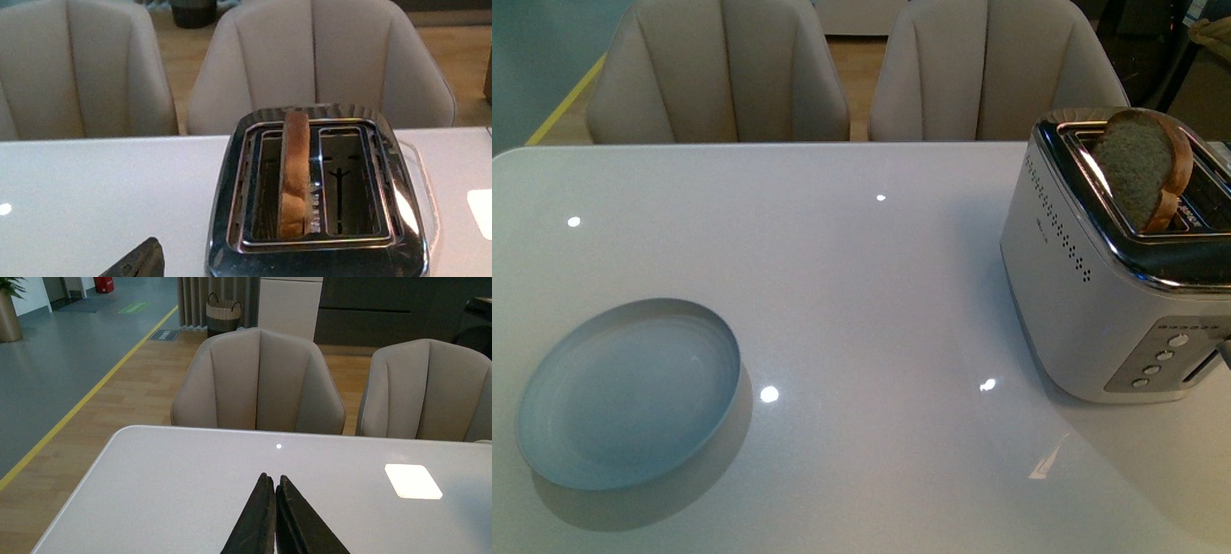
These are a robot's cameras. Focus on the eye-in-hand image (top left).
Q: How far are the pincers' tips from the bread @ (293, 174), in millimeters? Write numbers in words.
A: Two hundred forty-four millimetres.
